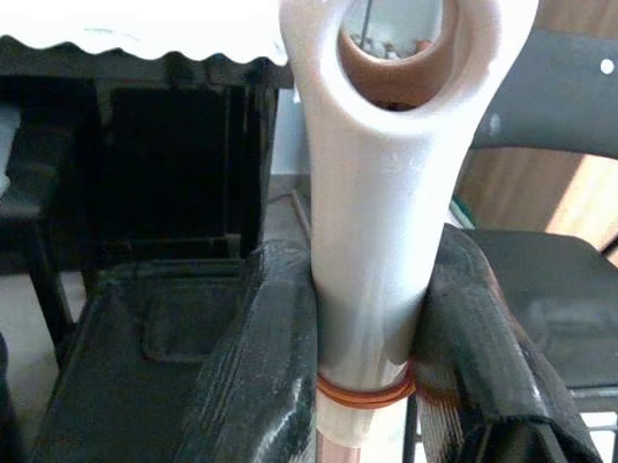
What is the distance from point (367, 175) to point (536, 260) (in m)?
0.83

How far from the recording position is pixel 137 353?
0.75 meters

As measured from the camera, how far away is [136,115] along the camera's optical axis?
2.823ft

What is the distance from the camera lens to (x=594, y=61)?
2.384 feet

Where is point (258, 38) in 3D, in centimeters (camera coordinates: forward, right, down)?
(61.4, -6.4, -24.9)

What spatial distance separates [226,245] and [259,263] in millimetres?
988

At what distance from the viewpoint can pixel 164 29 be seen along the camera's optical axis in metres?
0.58

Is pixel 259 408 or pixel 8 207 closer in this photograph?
pixel 259 408

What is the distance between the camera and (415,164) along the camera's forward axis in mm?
61

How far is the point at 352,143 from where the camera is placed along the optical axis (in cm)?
6.1

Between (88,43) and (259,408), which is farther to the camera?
(88,43)

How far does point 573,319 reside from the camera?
68.6cm

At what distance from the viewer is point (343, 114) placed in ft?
0.20

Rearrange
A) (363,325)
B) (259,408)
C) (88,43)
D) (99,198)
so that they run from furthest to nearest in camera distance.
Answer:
1. (99,198)
2. (88,43)
3. (363,325)
4. (259,408)

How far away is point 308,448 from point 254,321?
0.02 m

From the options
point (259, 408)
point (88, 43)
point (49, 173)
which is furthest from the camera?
point (49, 173)

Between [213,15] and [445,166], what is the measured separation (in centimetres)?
60.2

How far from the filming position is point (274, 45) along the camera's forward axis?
24.50 inches

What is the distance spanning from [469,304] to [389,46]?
1.32 metres

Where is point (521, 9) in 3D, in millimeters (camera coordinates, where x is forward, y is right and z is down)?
(54, 25, -26)

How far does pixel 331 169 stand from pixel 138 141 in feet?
2.93

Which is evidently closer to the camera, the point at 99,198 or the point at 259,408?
the point at 259,408

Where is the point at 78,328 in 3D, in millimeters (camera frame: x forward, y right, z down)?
(777, -372, 158)
